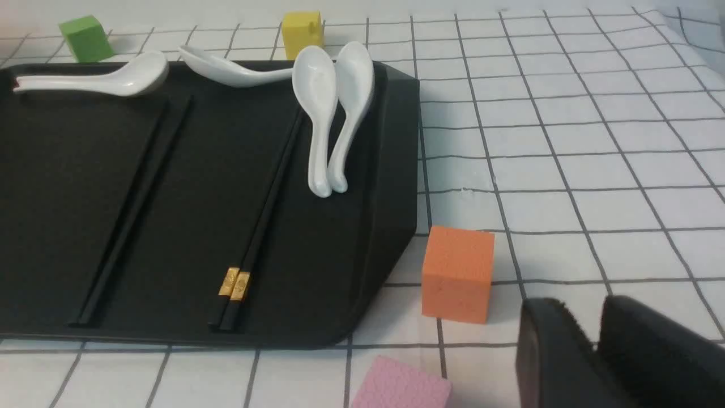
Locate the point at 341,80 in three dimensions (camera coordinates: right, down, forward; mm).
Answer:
(-18, -106, 431)

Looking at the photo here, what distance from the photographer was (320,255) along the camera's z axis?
31.6cm

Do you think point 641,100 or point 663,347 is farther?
point 641,100

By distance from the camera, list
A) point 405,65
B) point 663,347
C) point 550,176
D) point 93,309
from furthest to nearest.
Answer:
point 405,65
point 550,176
point 93,309
point 663,347

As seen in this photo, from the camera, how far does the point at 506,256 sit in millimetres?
317

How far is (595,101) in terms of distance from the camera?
1.450 ft

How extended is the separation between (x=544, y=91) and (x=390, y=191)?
0.211 metres

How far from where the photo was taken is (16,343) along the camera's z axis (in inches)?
11.29

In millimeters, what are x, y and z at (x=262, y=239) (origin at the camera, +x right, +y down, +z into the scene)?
(-64, 20, 328)

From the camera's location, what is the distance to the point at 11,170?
1.287 feet

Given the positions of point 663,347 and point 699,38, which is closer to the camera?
point 663,347

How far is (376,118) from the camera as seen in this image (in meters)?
0.411

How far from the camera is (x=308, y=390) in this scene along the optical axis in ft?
0.842

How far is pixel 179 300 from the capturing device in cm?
29.5

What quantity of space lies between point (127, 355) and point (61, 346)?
0.040 metres

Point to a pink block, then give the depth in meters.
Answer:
(401, 385), 0.226 meters

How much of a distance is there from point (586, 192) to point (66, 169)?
38.1cm

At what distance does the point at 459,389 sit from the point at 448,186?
15.6 centimetres

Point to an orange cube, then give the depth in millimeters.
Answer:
[457,271], 264 millimeters
